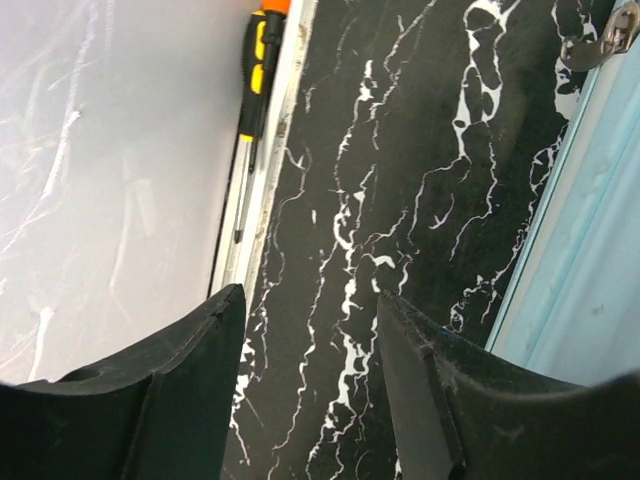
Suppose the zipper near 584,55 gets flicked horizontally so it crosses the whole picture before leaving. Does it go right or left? left
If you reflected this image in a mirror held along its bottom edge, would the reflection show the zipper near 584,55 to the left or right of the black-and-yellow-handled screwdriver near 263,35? right
